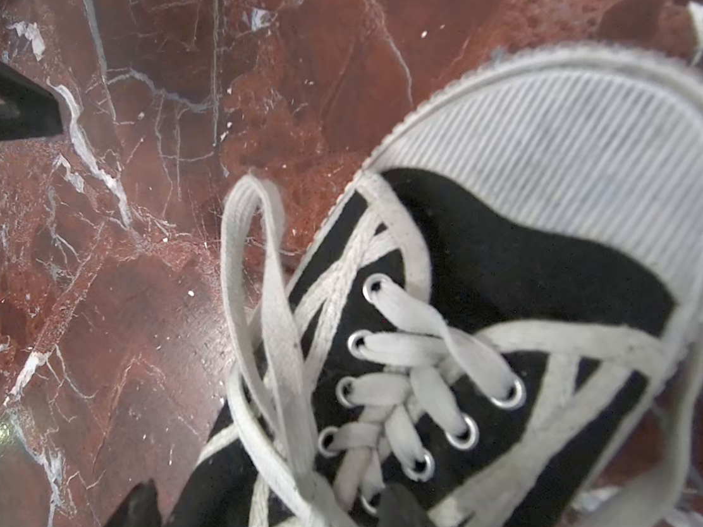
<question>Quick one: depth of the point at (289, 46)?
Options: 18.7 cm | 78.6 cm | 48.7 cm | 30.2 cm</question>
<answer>18.7 cm</answer>
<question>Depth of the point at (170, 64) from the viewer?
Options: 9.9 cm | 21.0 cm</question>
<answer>21.0 cm</answer>
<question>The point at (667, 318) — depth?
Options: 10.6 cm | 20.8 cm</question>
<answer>10.6 cm</answer>
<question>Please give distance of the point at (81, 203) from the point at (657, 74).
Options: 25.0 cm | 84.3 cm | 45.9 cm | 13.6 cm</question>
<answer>25.0 cm</answer>
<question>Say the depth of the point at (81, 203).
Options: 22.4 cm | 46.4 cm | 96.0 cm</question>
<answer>22.4 cm</answer>
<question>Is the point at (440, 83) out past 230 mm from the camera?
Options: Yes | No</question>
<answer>No</answer>
